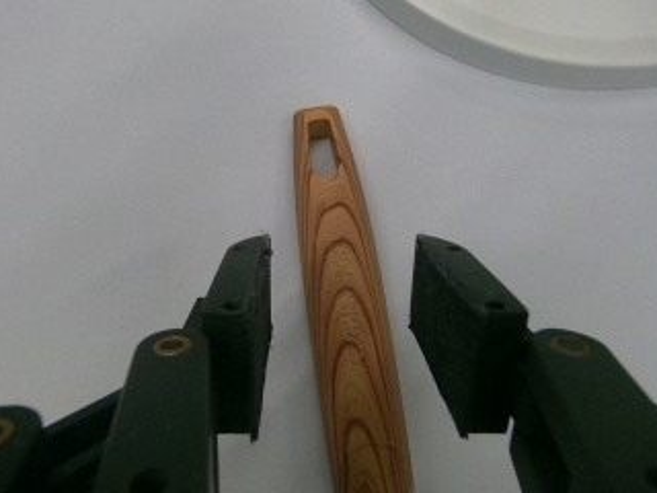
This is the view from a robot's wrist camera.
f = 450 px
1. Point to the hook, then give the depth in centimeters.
I don't see a hook.
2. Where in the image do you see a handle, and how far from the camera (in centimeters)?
(348, 309), 12.3 centimeters
